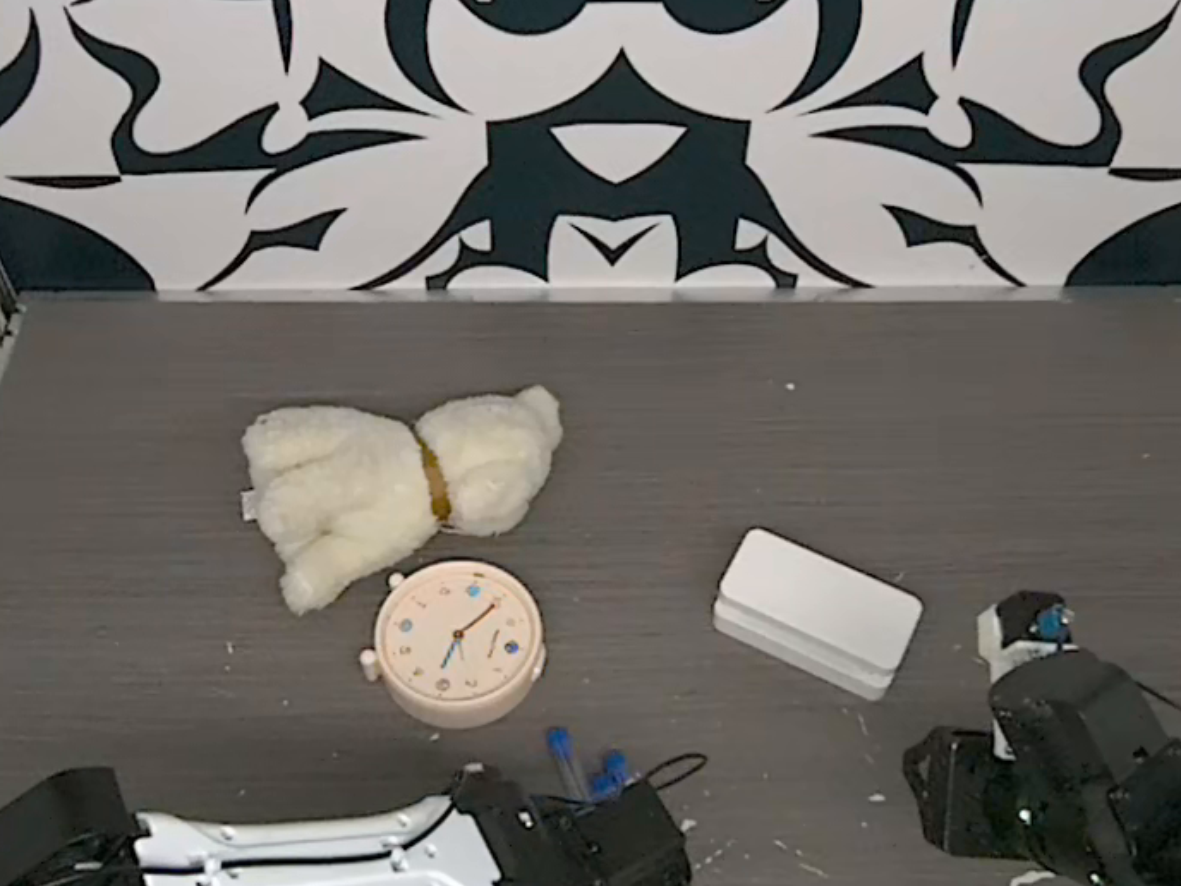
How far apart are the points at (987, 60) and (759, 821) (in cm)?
64.8
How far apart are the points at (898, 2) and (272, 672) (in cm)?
72.1
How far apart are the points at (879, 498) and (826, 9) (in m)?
0.407
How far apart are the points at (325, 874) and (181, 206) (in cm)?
80.9
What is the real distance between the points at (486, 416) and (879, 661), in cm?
34.8
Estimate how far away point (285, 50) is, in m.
1.071
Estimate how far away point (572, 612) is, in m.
1.014
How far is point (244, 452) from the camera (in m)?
0.970
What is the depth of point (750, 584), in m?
0.976
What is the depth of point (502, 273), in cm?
126.6
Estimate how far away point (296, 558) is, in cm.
100.8
